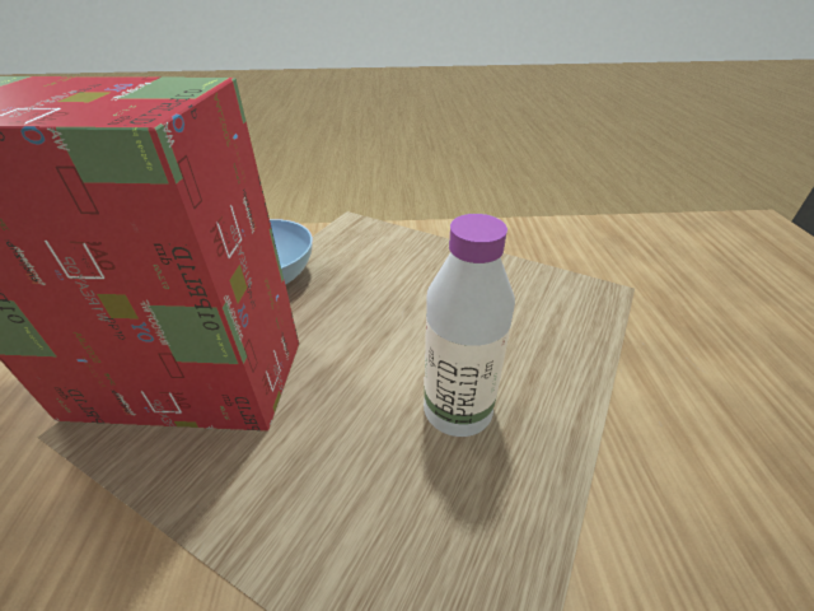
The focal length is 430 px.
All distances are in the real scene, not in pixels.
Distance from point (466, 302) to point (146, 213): 16.2 cm
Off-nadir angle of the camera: 50°
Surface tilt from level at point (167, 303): 90°
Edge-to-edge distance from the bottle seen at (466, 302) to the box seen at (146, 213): 11.2 cm
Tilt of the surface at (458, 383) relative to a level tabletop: 90°
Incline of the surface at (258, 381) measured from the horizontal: 90°
